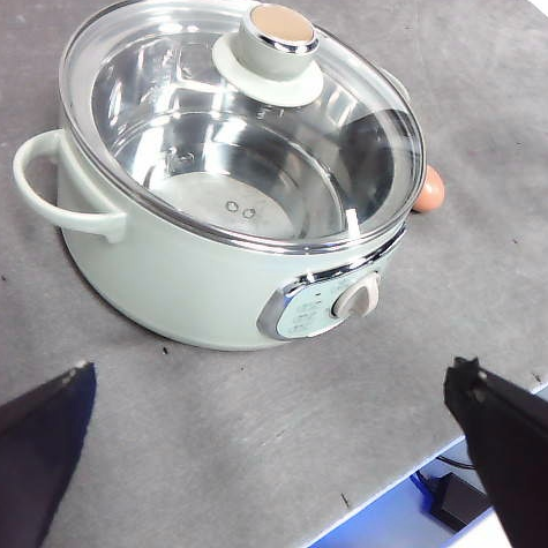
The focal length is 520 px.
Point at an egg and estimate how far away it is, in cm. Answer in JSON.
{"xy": [430, 199], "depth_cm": 52.9}
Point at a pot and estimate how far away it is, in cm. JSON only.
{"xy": [238, 158], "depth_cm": 46.4}
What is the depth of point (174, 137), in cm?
43.3
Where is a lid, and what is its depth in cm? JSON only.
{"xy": [179, 106], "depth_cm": 41.5}
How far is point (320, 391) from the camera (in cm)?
39.1
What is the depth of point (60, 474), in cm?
11.2
